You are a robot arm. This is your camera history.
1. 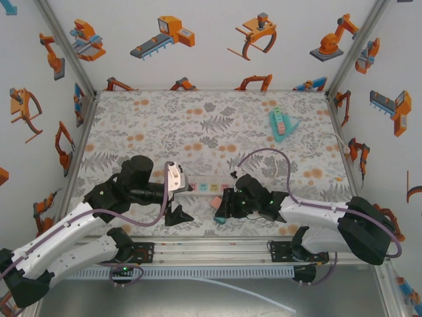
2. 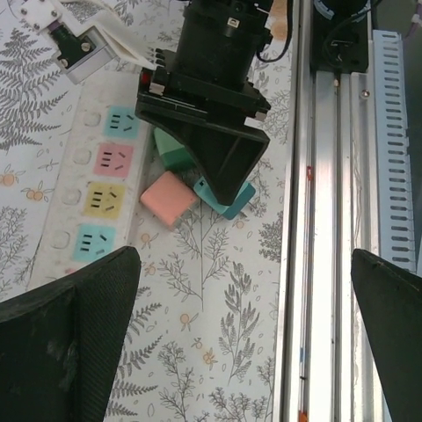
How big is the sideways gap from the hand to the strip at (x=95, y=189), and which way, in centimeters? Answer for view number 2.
left 14.2 centimeters
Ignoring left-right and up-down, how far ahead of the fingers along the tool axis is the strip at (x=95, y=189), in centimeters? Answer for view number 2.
14.3 centimeters
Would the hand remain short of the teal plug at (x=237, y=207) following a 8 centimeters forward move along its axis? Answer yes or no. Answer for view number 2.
yes
